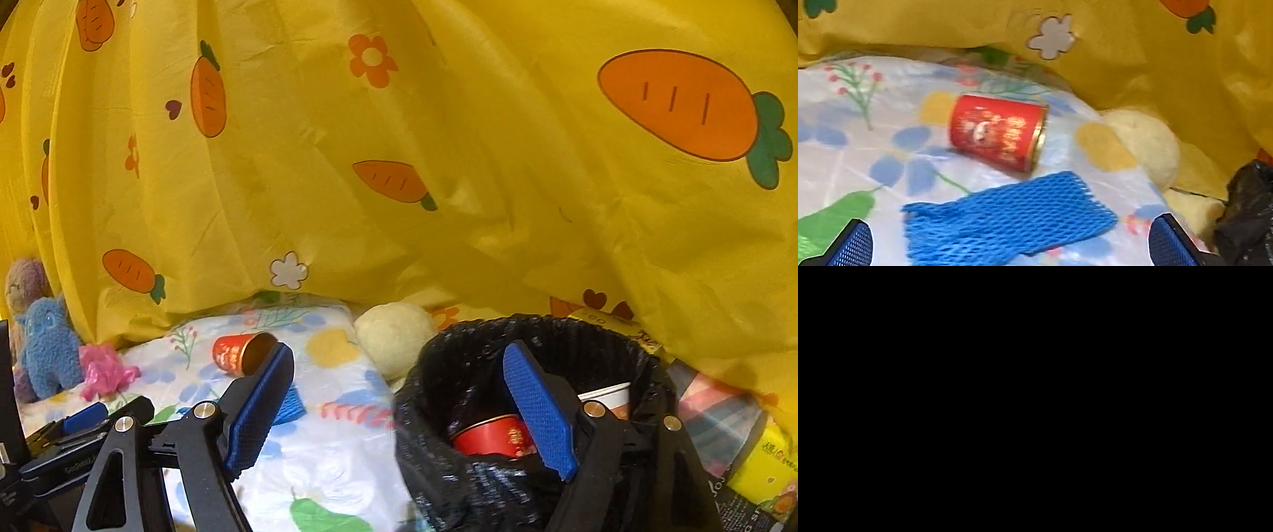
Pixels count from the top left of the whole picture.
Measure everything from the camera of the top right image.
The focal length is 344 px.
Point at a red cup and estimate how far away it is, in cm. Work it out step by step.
Position in the image: (996, 131)
Edge pixels: (949, 124), (1041, 140)
Apparent span = √((1041 − 949)² + (140 − 124)²) = 93 px
Physical span ≈ 8.7 cm
Depth = focal length × physical span / apparent span = 344 × 8.7 / 93 = 32.2 cm
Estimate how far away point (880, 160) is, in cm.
30.3
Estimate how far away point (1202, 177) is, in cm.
53.4
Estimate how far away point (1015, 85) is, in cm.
44.8
